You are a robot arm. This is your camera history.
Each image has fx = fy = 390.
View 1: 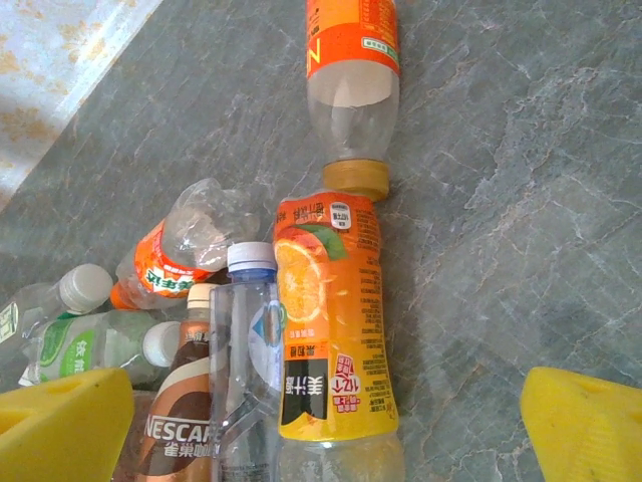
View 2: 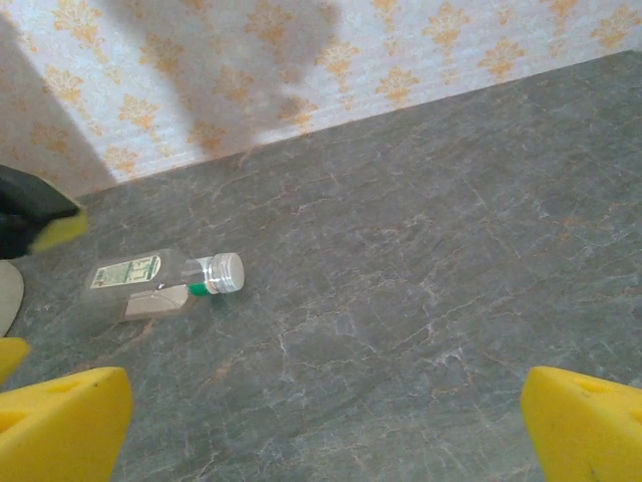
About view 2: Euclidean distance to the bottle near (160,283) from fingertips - 33.6 centimetres
